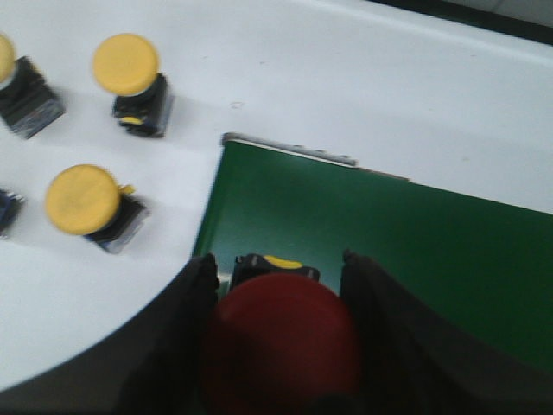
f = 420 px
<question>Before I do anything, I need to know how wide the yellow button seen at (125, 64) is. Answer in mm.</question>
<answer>36mm</answer>
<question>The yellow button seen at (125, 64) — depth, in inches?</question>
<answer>9.7in</answer>
